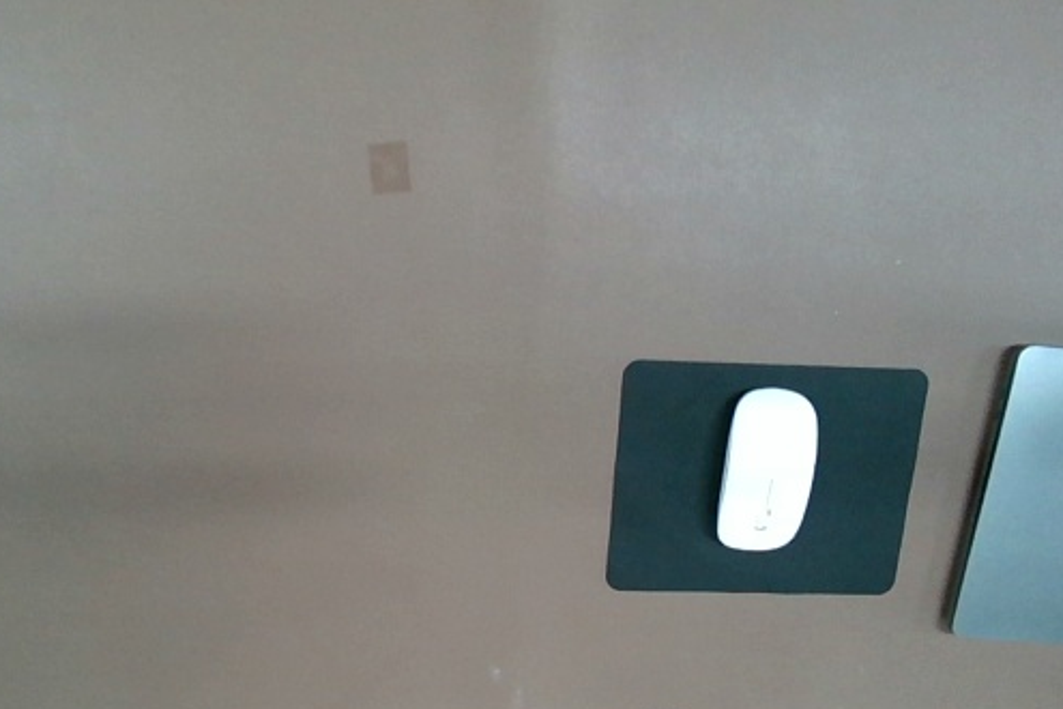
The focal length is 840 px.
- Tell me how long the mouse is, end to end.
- about 111mm
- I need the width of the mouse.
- about 61mm
